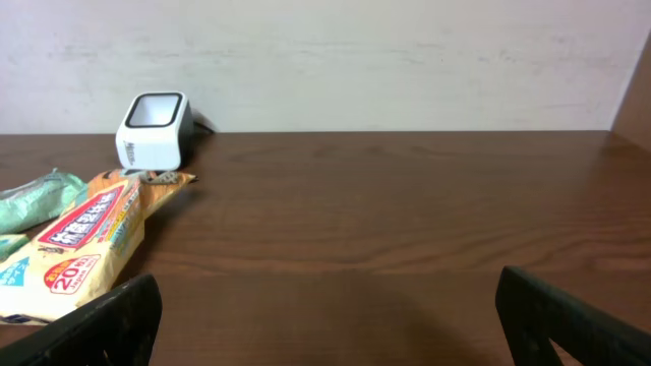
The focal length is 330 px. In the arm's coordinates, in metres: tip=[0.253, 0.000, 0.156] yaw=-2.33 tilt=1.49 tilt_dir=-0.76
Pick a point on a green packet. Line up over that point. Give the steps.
Green packet: pixel (33, 203)
Where the gripper would land: below the picture
Error right in the picture ≈ -0.332 m
Error up in the picture ≈ 0.241 m
Picture right, in the arm's axes = (cos(yaw), sin(yaw)) = (cos(-2.33), sin(-2.33)) = (-0.688, -0.725)
Picture up, in the arm's axes = (-sin(yaw), cos(yaw)) = (0.725, -0.688)
Move = error right × picture right + error up × picture up = -0.332 × (-0.688, -0.725) + 0.241 × (0.725, -0.688) = (0.403, 0.075) m
Target = tip + move = (0.253, 0.000) + (0.403, 0.075) = (0.656, 0.075) m
Length of the move = √(0.403² + 0.075²) = 0.410 m
Lined up already (within 0.02 m)? 0.410 ≥ 0.02, so no
